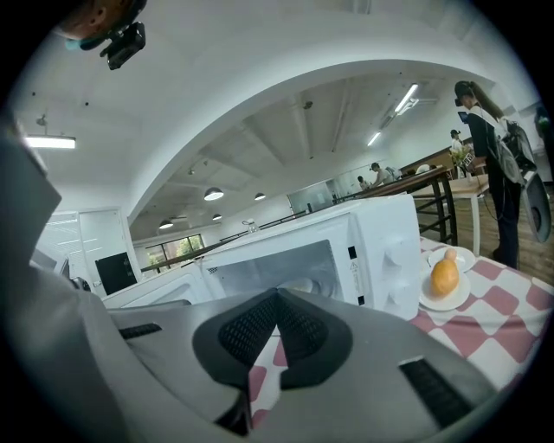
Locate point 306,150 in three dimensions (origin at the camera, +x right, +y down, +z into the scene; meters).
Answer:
(1.011, -2.328, 3.866)

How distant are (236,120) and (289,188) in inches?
141.14

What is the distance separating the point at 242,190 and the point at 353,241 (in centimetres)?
514.7

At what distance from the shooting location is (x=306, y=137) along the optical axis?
3.16m

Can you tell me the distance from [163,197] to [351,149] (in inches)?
255.53

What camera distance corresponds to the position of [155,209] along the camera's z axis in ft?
11.64

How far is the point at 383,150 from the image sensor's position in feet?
11.48

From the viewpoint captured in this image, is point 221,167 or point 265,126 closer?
point 265,126

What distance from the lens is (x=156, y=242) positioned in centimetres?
399.6

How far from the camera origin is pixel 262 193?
15.738ft

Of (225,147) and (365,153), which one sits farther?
(365,153)

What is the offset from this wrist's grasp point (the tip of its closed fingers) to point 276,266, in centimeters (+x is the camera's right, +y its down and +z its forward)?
(1.0, 12.1, 39.6)

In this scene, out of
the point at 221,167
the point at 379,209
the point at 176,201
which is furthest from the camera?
the point at 176,201

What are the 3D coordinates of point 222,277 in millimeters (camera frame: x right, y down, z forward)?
(-144, 148, 321)

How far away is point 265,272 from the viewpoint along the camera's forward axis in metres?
0.51

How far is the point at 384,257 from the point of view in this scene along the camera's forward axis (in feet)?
0.49

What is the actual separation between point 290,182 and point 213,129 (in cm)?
366.7

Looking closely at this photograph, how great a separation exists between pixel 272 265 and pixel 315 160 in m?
4.67

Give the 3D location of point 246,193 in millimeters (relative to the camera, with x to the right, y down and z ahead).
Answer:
(-1148, -1134, 4937)

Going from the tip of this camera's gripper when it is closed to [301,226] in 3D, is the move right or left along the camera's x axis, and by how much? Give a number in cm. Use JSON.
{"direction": "right", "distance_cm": 4.9}

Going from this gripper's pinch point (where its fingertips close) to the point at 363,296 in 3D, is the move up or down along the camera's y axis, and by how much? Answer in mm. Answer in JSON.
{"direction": "down", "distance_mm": 83}

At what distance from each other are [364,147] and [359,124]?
45.10 inches

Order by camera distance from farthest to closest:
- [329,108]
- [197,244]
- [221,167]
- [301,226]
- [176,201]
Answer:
1. [197,244]
2. [176,201]
3. [221,167]
4. [329,108]
5. [301,226]

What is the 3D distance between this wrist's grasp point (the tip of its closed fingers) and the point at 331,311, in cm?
5.9

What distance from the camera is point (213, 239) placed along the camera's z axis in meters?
5.26

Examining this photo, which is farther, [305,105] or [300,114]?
[300,114]

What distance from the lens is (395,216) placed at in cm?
14.0
